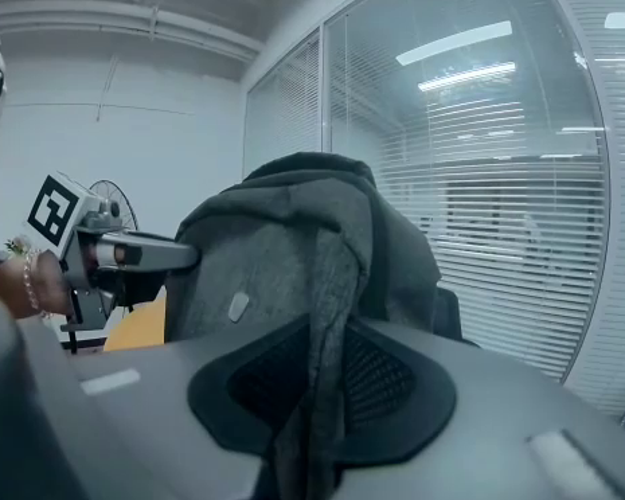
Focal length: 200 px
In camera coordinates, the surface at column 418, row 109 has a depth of 53.3 centimeters.
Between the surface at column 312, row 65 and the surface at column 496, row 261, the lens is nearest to the surface at column 496, row 261.
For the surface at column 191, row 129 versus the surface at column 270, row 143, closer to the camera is the surface at column 270, row 143.
